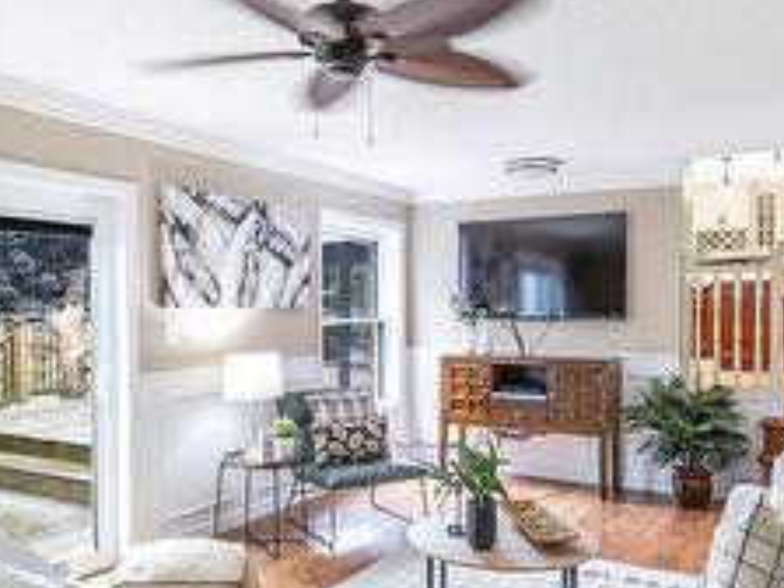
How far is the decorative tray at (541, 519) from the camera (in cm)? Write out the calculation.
Opposite edges: (507, 498), (567, 547)
Real size ~ 29.3 cm
Apparent size = sqrt((567 - 507)**2 + (547 - 498)**2) = 77 px
Focal length ~ 780 px
Distance from the camera = focal length * real size / apparent size = 780 * 29.3 / 77 = 296.8 cm
